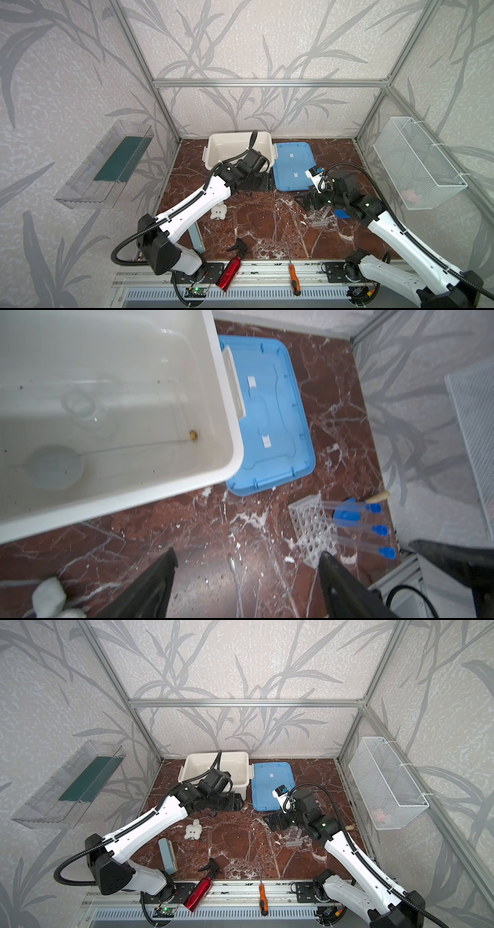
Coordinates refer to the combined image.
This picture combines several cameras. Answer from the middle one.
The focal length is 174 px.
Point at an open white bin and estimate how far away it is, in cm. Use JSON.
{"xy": [223, 398], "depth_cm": 20.6}
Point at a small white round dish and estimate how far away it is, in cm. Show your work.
Position in the image: (55, 467)
Edges: (48, 445), (59, 489)
Size in the image = √((59 - 48)² + (489 - 445)²) = 45 px
Real size ≈ 6.6 cm
Depth = focal length × real size / size in the image = 174 × 6.6 / 45 = 25.5 cm
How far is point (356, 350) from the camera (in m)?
0.649
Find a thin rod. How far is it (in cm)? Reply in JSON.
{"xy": [134, 445], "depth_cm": 31.1}
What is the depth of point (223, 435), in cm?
22.1
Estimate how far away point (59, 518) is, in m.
0.137
